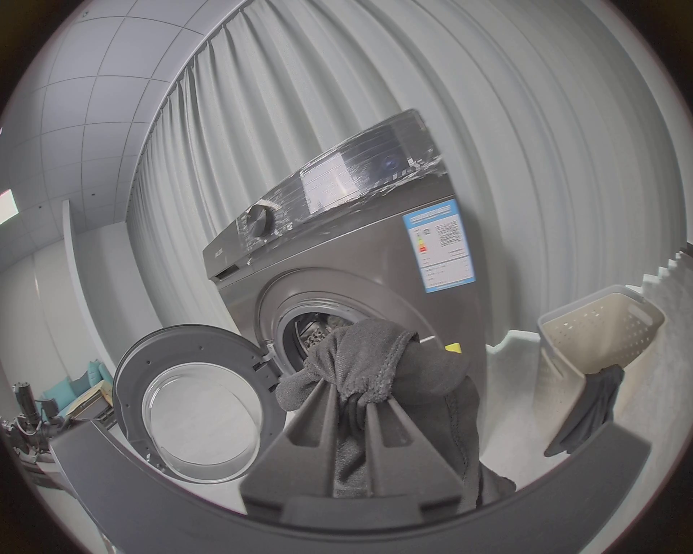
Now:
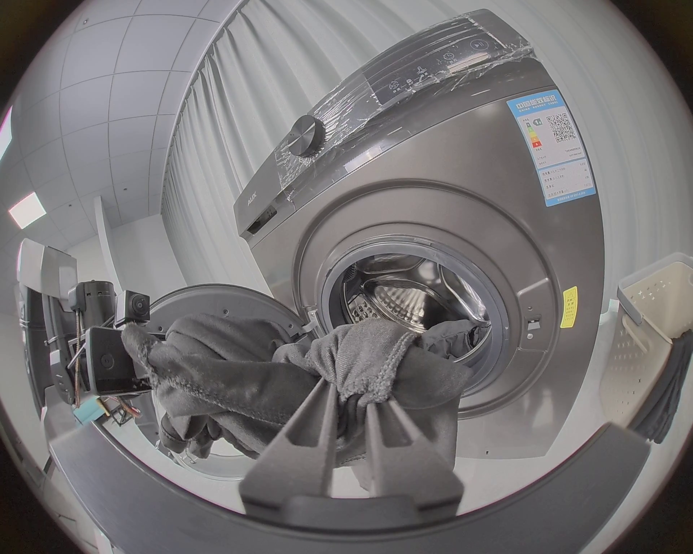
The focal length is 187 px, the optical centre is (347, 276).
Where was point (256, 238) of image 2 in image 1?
[223, 283]
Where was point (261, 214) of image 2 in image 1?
[226, 268]
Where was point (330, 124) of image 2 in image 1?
[278, 214]
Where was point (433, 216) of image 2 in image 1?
[348, 292]
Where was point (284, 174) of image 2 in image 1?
[244, 244]
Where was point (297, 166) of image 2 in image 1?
[254, 241]
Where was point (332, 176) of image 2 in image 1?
[279, 255]
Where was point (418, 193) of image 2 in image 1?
[337, 276]
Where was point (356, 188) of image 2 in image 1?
[296, 267]
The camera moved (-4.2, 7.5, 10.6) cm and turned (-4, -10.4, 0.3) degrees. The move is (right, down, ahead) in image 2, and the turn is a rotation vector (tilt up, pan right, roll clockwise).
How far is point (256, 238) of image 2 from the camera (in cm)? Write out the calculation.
Same point in image 1: (223, 283)
Lens distortion: too large to triangulate
Depth ≈ 39.6 cm
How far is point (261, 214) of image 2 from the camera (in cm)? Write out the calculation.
Same point in image 1: (226, 268)
Lens distortion: too large to triangulate
Depth ≈ 33.7 cm
